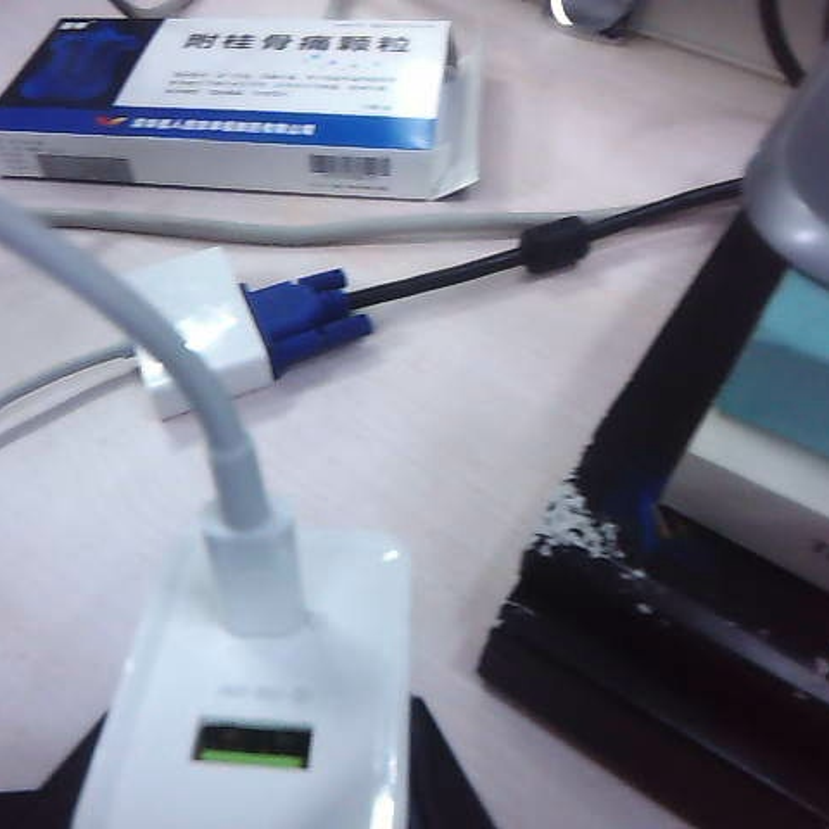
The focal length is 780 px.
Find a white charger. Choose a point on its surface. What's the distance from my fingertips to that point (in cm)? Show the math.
Where the fingertips would meet: pixel (264, 717), depth ~ 9.6 cm
White charger: pixel (251, 727), depth ~ 8.1 cm
Forward = object depth - fingertip depth = 8.1 - 9.6 = -1.5 cm
Right of the fingertips ~ 0.0 cm
Down from the fingertips ~ -0.5 cm
Total distance = sqrt(forward**2 + right**2 + down**2) = sqrt((-1.5)**2 + 0.0**2 + (-0.5)**2) = 1.6 cm
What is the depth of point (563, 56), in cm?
37.1
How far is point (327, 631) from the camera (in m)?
0.090
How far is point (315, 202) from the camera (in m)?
0.315
